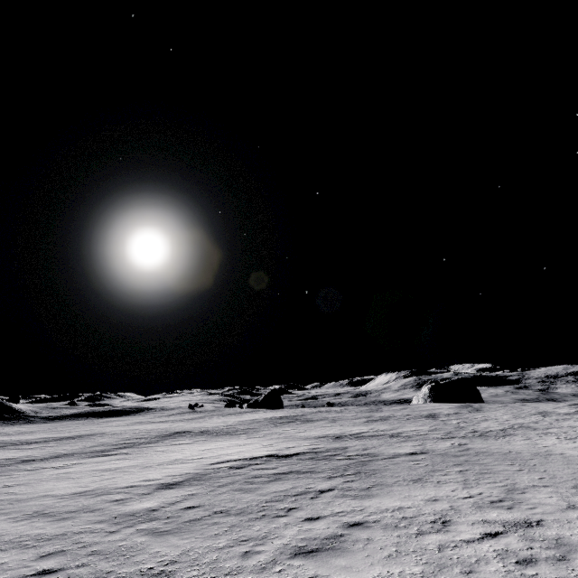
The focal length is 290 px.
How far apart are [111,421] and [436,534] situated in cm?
7156

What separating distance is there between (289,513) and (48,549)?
5.86 m

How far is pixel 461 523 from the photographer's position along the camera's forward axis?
698 cm

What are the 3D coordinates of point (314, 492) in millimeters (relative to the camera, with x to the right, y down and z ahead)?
(899, 7113, 10094)

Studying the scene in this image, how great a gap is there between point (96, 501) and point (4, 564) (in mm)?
4863

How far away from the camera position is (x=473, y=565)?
513cm

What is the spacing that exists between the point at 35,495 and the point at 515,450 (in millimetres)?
23145

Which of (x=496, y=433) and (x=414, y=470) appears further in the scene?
(x=496, y=433)

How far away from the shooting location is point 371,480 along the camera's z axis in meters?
11.3

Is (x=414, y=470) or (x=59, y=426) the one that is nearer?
(x=414, y=470)

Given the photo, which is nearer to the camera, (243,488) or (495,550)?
(495,550)

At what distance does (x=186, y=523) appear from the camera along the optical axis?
795 centimetres

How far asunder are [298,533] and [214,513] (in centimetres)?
309

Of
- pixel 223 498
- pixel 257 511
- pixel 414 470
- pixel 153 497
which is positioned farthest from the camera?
pixel 414 470

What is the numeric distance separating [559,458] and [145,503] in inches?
698

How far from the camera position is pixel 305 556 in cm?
579

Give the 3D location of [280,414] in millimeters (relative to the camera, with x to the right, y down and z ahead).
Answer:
(-1659, 24183, 55875)

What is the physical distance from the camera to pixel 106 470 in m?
16.9

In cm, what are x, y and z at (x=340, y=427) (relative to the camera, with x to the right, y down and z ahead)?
(573, 1531, 3191)

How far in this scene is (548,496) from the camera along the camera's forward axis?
337 inches

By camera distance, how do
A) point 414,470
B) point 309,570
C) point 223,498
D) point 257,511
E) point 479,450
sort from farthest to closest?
1. point 479,450
2. point 414,470
3. point 223,498
4. point 257,511
5. point 309,570

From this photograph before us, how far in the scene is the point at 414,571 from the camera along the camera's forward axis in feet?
16.6

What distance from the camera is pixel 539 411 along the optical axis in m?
34.3
